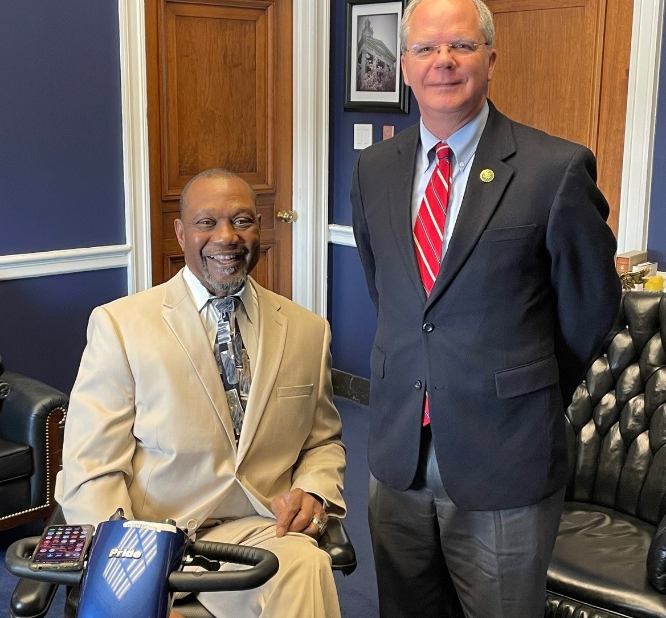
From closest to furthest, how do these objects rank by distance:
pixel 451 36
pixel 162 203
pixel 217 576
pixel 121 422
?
pixel 217 576
pixel 451 36
pixel 121 422
pixel 162 203

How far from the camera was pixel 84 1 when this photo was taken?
3.73 m

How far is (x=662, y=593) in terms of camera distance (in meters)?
2.11

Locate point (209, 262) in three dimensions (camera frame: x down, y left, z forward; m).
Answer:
(-0.10, 0.27, 2.01)

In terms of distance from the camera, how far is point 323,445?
2.13 metres

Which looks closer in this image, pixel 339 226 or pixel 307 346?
pixel 307 346

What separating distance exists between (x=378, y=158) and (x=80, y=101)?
228 cm

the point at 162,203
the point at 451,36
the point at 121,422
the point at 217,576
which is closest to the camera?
the point at 217,576

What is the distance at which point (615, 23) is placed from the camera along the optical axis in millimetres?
3529

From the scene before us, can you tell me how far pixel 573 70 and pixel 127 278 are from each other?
2052 millimetres

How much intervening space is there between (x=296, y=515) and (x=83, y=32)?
2566 mm

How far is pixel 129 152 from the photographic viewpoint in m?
3.95

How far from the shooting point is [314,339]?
213 centimetres

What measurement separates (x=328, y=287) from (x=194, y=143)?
103 centimetres

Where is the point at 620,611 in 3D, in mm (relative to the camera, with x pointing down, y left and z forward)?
(666, -632, 2106)

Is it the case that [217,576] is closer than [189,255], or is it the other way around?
[217,576]

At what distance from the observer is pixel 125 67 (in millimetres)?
3877

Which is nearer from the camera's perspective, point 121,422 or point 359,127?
point 121,422

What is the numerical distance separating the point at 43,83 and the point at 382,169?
7.51 ft

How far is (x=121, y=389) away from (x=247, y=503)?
37 centimetres

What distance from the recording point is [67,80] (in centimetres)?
374

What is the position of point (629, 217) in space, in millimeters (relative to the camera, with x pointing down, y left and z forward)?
(-342, -1100, 3508)

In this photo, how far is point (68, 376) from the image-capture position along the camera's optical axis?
3.97 meters
